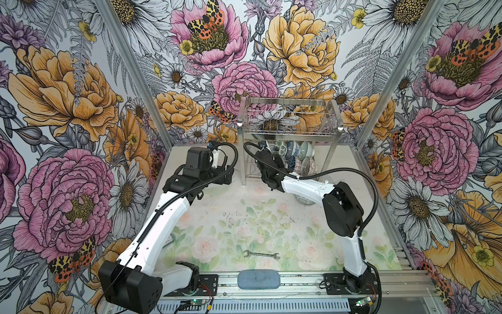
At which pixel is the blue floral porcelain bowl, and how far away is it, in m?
(296, 147), 1.054 m
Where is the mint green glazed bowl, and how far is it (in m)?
(306, 149), 1.052 m
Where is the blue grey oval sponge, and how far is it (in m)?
(247, 279), 0.745 m
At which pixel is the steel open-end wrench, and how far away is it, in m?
(249, 253), 0.822 m
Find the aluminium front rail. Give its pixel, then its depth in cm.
(394, 284), 78.3 cm
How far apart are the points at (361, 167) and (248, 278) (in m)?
0.866
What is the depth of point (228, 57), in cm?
88.2
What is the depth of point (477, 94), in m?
0.614
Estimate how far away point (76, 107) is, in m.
0.612
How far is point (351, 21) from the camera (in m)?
0.787
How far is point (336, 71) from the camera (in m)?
0.931
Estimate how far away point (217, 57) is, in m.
0.879
